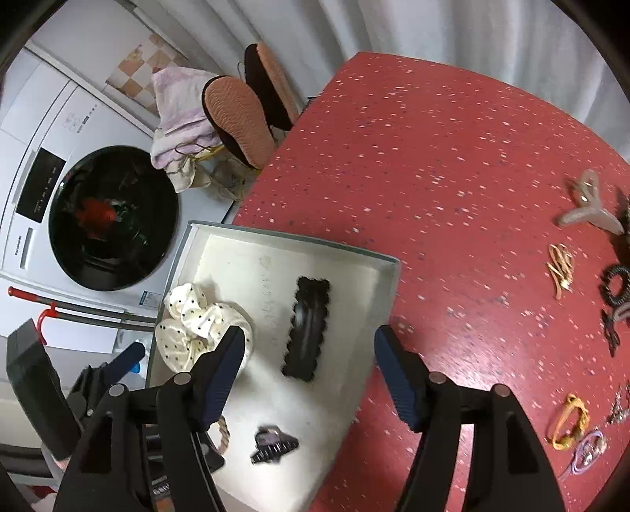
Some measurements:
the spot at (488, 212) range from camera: 6.4 inches
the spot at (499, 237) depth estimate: 6.0 inches
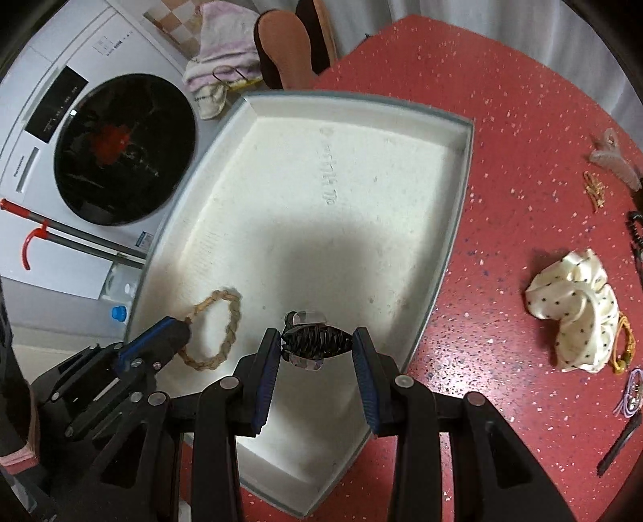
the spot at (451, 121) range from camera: 5.2 inches
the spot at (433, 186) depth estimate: 6.1 inches
